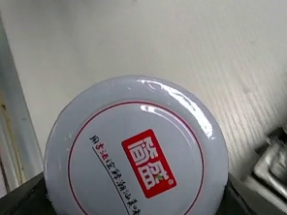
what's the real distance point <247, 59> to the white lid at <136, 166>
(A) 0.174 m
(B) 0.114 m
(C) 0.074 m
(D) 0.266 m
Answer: D
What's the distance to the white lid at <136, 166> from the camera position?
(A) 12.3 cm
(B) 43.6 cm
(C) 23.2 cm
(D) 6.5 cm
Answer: A
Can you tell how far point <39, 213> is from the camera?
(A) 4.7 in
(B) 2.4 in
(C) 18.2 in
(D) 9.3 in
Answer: A
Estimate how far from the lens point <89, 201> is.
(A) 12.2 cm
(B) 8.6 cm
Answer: A
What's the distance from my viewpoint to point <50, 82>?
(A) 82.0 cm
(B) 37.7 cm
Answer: B
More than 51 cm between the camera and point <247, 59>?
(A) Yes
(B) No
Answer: B
